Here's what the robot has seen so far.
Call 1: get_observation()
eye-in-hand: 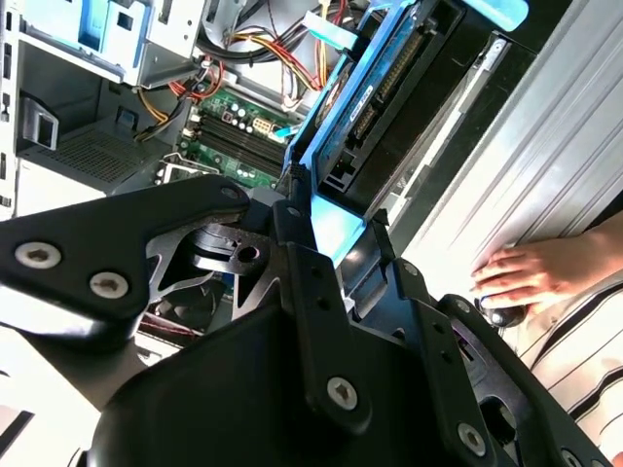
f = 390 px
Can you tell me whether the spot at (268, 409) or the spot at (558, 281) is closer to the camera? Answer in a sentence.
Between the spot at (268, 409) and the spot at (558, 281), the one more in the foreground is the spot at (268, 409).

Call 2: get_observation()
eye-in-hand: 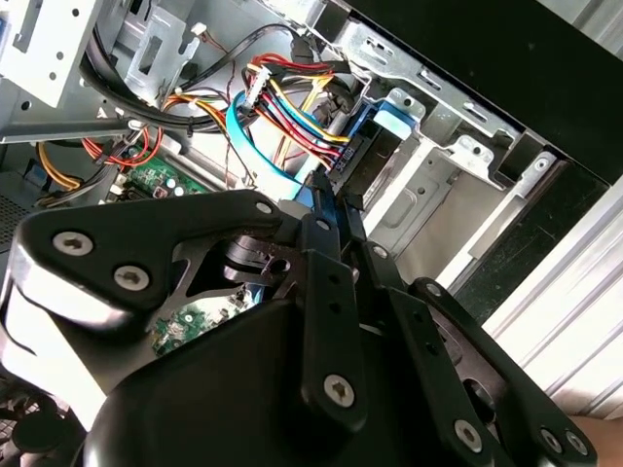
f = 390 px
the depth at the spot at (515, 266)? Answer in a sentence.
The depth at the spot at (515, 266) is 16.3 cm.

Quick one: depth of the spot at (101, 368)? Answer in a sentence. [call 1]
The photo places the spot at (101, 368) at a depth of 6.4 cm.

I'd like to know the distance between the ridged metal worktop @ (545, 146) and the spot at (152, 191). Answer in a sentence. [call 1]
distance from the ridged metal worktop @ (545, 146) to the spot at (152, 191) is roughly 47.7 cm

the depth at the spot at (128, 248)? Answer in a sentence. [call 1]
The depth at the spot at (128, 248) is 7.5 cm.

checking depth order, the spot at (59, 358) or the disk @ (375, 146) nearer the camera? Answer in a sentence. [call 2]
Between the spot at (59, 358) and the disk @ (375, 146), the one more in the foreground is the spot at (59, 358).

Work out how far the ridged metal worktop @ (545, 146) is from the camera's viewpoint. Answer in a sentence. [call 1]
The distance from the camera to the ridged metal worktop @ (545, 146) is 44.4 cm.

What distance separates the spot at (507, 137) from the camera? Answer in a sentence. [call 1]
The z-distance from the camera to the spot at (507, 137) is 44.4 cm.

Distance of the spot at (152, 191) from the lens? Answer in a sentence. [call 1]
The photo places the spot at (152, 191) at a depth of 9.4 cm.

